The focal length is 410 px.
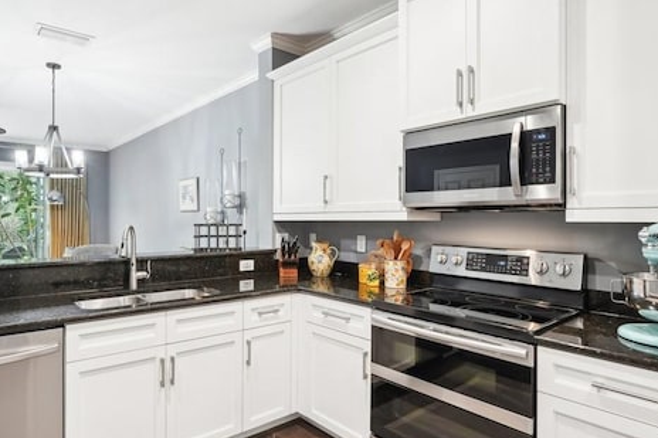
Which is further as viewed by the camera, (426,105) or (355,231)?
(355,231)

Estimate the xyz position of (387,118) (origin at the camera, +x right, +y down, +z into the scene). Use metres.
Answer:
(0.32, -0.57, 2.40)

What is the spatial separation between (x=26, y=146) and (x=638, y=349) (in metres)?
7.95

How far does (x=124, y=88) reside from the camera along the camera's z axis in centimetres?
414

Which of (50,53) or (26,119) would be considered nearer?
(50,53)

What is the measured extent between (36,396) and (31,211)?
629cm

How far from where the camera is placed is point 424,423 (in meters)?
1.88

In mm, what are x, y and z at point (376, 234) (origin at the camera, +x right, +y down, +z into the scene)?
(311, 105, 2909)

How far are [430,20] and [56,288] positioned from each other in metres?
2.35

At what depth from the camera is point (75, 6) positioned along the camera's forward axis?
96.9 inches

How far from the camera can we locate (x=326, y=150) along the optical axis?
8.92 feet

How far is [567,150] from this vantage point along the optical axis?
1.75m

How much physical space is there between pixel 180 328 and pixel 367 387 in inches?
38.5

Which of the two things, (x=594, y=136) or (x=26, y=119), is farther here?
(x=26, y=119)

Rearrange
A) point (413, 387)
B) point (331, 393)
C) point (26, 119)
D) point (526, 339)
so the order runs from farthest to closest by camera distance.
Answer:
point (26, 119) > point (331, 393) > point (413, 387) > point (526, 339)

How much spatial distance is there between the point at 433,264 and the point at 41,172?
3365 mm

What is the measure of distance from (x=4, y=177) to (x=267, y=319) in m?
6.39

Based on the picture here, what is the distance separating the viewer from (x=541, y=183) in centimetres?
177

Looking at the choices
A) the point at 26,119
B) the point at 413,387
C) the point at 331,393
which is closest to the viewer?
the point at 413,387

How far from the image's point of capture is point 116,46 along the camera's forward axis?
10.1ft

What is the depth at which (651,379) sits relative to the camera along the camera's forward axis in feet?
4.42

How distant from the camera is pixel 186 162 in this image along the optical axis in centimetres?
495

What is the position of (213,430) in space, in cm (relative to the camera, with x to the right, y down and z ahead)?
(-61, 110, 214)
